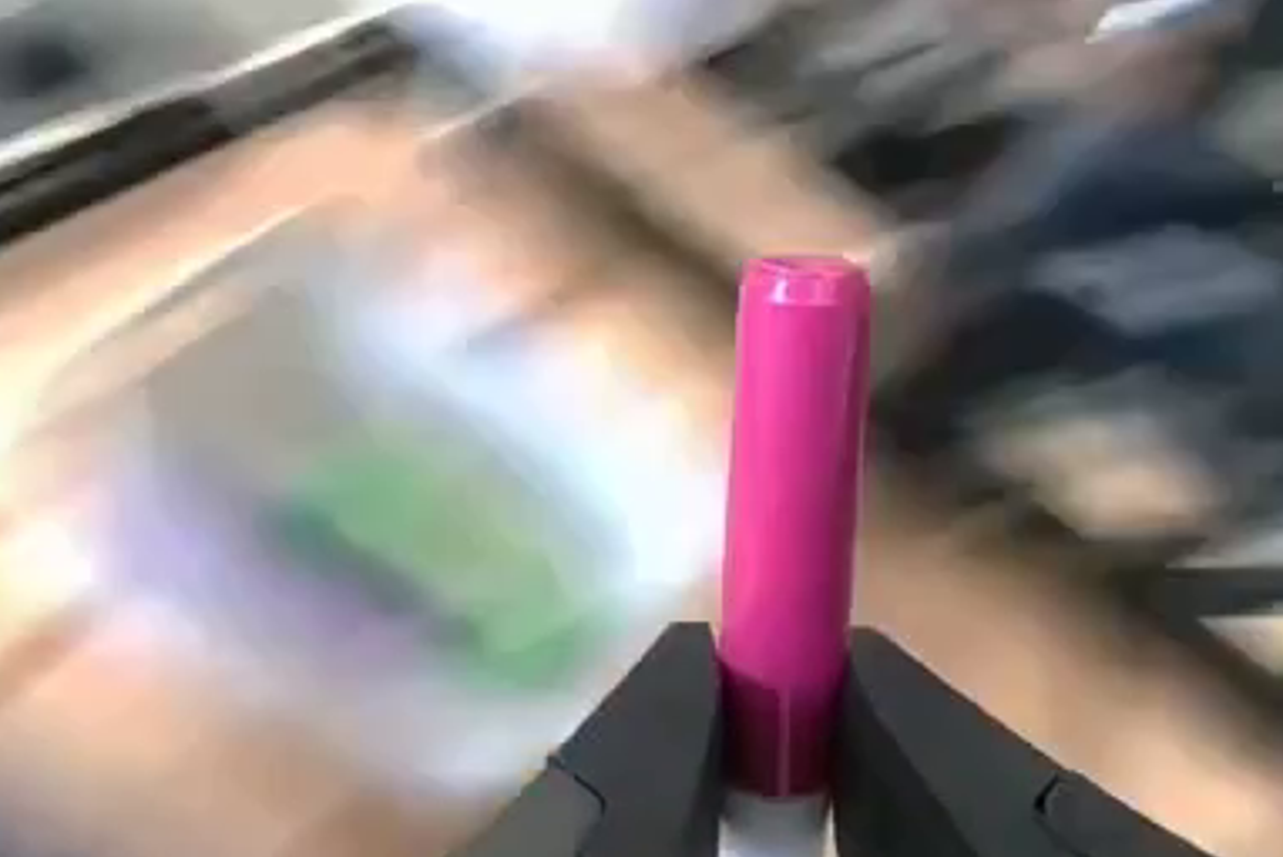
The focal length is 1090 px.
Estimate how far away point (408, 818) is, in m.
0.369
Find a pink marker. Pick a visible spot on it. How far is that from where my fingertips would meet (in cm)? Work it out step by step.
Where the fingertips would meet: at (790, 687), depth ≈ 11.0 cm
Pink marker: at (804, 290), depth ≈ 8.8 cm
Forward = object depth − fingertip depth = 8.8 − 11.0 = -2.2 cm
Right of the fingertips ≈ -0.1 cm
Down from the fingertips ≈ -3.6 cm
Total distance = √(forward² + right² + down²) = √((-2.2)² + (-0.1)² + (-3.6)²) = 4.2 cm
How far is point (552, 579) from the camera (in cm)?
45.6
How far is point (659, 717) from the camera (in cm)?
8.3
